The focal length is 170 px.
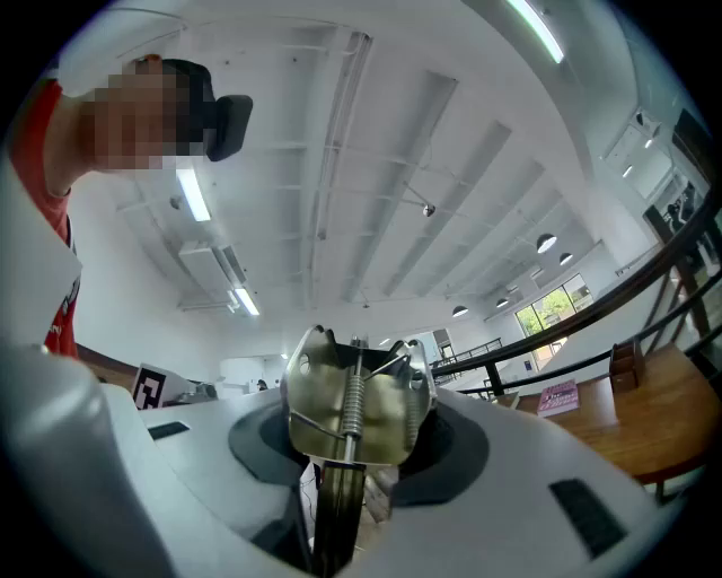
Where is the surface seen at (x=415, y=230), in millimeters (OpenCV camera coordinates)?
(1193, -1322, 3616)

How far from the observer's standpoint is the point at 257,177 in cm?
180.5

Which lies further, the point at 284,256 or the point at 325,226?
the point at 284,256

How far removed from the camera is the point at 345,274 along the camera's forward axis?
4.16 meters

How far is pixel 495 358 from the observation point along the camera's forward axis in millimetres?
826

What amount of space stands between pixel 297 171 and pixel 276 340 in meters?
4.03

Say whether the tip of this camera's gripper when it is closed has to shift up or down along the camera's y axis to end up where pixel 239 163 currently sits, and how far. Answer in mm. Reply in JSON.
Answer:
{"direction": "up", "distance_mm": 1647}

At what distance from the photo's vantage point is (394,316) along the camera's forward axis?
17.428 feet

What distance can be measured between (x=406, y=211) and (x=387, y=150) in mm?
1271

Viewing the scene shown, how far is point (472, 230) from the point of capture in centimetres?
385.8

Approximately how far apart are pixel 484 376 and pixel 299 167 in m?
8.81

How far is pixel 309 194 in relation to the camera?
6.707ft

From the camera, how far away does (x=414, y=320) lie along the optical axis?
543.7cm

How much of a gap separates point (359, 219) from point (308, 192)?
110.1 centimetres

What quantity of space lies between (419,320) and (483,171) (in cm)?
447.8

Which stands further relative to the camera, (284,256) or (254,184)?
(284,256)

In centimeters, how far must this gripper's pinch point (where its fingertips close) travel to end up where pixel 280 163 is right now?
258.8

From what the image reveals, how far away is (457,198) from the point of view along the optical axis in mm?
2975

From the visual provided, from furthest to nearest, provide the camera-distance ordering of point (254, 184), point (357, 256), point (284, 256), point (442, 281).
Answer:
point (442, 281)
point (357, 256)
point (284, 256)
point (254, 184)

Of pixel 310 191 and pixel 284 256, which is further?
pixel 284 256

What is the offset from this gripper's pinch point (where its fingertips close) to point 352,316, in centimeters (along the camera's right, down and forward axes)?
(-29.1, 74.8, 487.4)

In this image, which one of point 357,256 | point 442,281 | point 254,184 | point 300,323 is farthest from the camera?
point 442,281

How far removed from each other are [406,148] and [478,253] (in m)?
3.87

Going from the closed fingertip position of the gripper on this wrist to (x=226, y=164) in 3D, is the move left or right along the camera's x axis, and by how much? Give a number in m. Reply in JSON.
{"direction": "left", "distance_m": 1.710}

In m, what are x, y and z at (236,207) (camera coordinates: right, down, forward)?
(-1.835, -1.200, 1.997)

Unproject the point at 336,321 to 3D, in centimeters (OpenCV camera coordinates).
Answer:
(-74.3, 90.8, 480.6)

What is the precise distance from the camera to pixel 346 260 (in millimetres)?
3726
